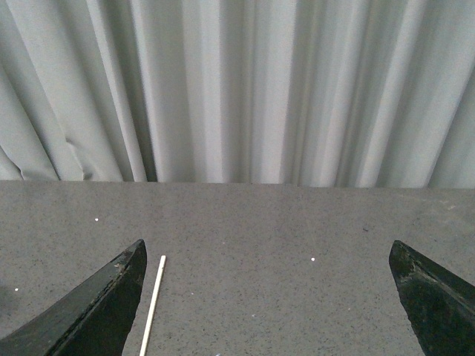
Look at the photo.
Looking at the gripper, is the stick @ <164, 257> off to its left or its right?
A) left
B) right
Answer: A
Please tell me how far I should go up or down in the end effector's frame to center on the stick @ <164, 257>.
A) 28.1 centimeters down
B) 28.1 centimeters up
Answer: A
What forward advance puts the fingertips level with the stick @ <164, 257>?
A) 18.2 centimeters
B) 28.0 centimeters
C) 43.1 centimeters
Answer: B
